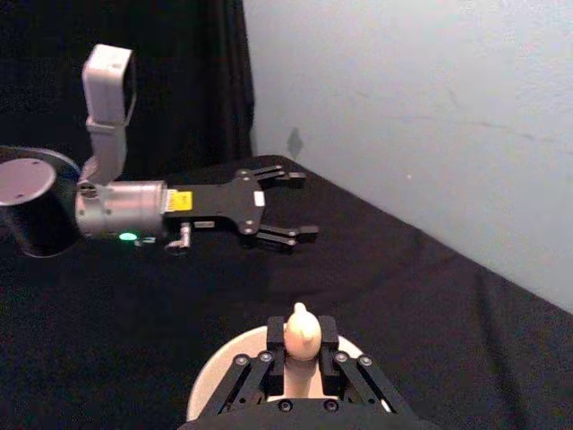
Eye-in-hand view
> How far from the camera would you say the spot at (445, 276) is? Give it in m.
The spot at (445, 276) sits about 0.442 m away.
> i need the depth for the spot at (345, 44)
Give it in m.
Looks like 0.585 m.
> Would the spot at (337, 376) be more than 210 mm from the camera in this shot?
No.
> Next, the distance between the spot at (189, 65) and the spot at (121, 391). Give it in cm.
77.3 cm or so.
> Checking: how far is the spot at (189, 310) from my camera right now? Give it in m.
The spot at (189, 310) sits about 0.400 m away.
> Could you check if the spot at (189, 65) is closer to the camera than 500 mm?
No.
